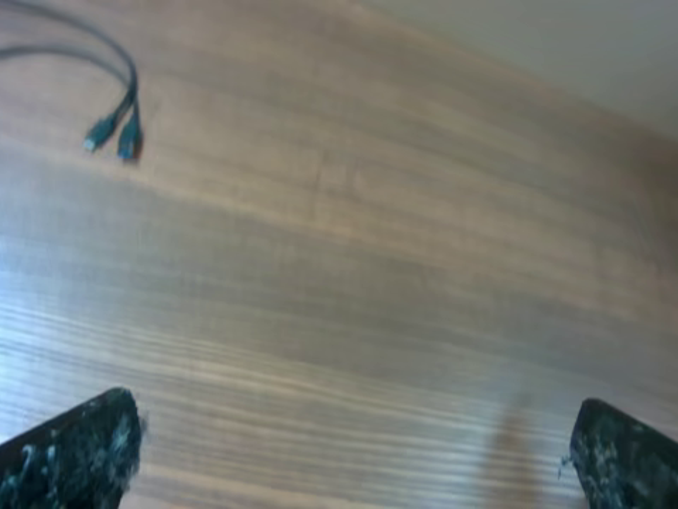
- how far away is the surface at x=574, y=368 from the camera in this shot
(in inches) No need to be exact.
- 18 inches
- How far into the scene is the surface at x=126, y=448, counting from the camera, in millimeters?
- 93 millimeters
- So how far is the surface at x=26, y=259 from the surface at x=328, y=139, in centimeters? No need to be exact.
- 29 centimeters
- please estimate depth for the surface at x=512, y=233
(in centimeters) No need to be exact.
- 52 centimeters
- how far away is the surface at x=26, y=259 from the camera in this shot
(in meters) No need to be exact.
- 0.34 meters
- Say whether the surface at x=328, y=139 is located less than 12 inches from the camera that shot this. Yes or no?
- no
